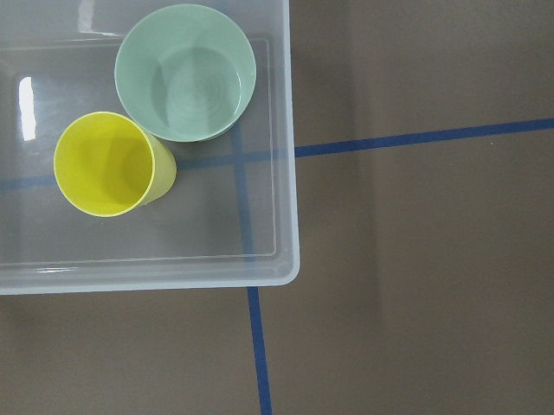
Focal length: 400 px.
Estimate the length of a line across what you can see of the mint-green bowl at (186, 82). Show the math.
Physical size: about 12.1 cm
Edge pixels: (114, 73), (255, 73)
Size in pixels = 255 - 114 = 141 px
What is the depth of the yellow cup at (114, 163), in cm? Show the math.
Physical size: about 8.6 cm
Edge pixels: (80, 210), (141, 127)
Size in pixels = sqrt((141 - 80)^2 + (210 - 127)^2) = 103 px
Distance from the camera = focal length * physical size / size in pixels = 400 * 8.6 / 103 = 33.4 cm
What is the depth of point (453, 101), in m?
0.387
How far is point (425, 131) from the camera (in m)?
0.385
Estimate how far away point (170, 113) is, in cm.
38.2
